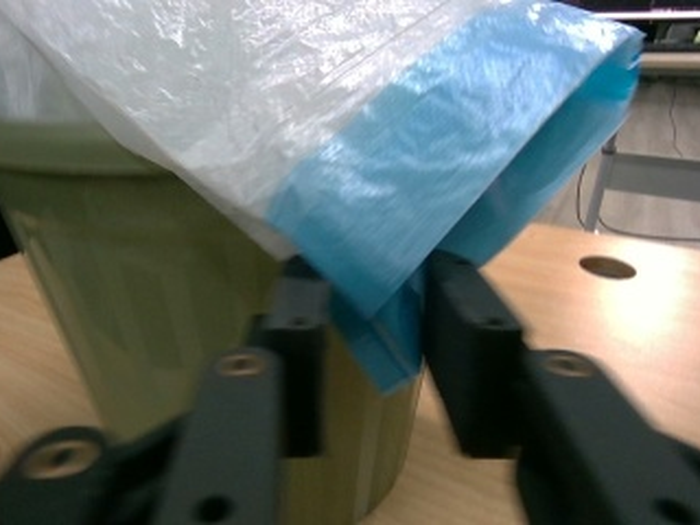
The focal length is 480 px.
How far is the surface at (543, 281) from me, looking through this camera? Tell me briefly.
The depth is 44 centimetres.
Is the surface at (698, 208) nearer the camera than the surface at (3, 141) is? Answer yes or no.
No
which is nearer, the surface at (88, 467) or the surface at (130, 145)
Tell me briefly.
The surface at (88, 467) is in front.
